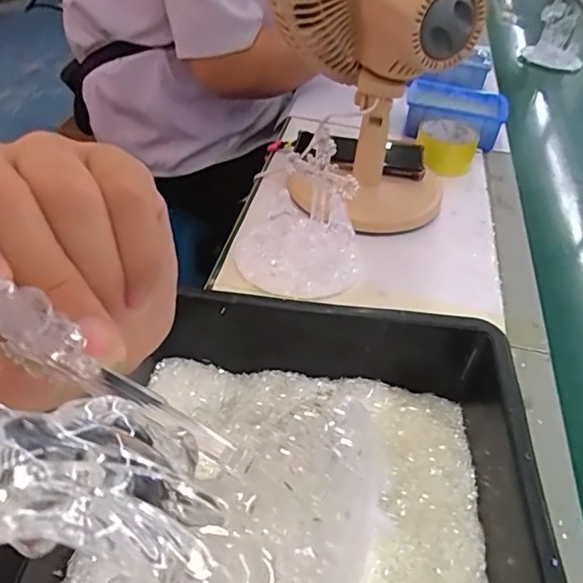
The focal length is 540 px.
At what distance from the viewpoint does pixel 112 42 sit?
0.921m

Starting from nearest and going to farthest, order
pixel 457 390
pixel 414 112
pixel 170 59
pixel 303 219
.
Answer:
pixel 457 390
pixel 303 219
pixel 414 112
pixel 170 59

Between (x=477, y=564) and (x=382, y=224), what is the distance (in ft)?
1.318

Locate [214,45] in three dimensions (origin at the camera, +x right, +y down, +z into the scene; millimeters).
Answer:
(-104, -341, 808)

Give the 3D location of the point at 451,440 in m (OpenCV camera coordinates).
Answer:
(0.118, 0.110, 0.382)

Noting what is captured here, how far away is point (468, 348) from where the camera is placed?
397 millimetres

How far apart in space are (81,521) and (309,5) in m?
0.567

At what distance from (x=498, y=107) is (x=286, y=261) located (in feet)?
1.597

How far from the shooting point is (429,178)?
0.693m

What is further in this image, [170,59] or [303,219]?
[170,59]

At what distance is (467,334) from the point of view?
0.390 m

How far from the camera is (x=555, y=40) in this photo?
118.3cm

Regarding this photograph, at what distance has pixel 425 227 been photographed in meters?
0.647

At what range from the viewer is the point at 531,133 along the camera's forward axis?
56.25 inches

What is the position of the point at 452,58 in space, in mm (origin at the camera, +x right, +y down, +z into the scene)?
(149, -211, 511)

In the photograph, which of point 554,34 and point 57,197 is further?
point 554,34

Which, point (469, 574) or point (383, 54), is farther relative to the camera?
point (383, 54)

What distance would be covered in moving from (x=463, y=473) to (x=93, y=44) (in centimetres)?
87.8

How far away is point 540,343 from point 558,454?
124 mm

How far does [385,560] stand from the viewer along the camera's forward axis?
1.057 ft

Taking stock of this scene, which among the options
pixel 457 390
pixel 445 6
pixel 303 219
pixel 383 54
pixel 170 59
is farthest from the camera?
pixel 170 59

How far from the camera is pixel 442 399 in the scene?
422 mm

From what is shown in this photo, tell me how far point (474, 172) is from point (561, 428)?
0.455 meters
